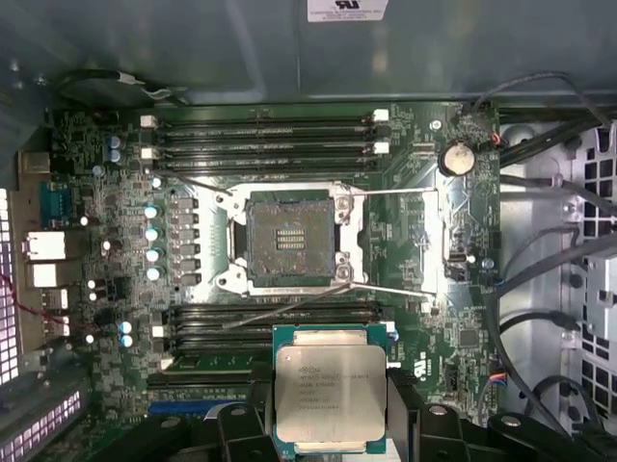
Operator: What does the socket near 292,238 measure across? Use a full sentence.
Robot: A gripper closing on the socket near 292,238 needs an opening of about 3.4 inches.
Operator: Which of the socket near 292,238 and the cpu near 330,398 is at the greater distance from the camera? Use a full sentence.
Robot: Of the socket near 292,238 and the cpu near 330,398, the more remote from the camera is the socket.
